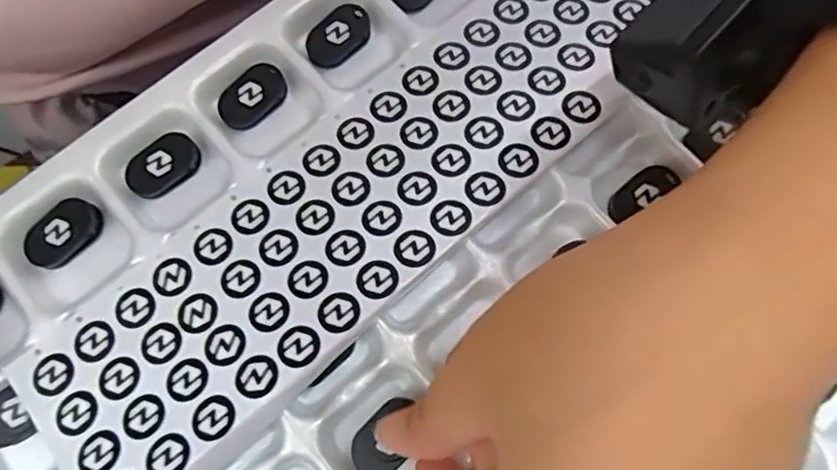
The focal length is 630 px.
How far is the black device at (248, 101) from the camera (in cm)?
25.1
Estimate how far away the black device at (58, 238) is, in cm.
23.2
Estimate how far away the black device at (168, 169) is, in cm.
24.1
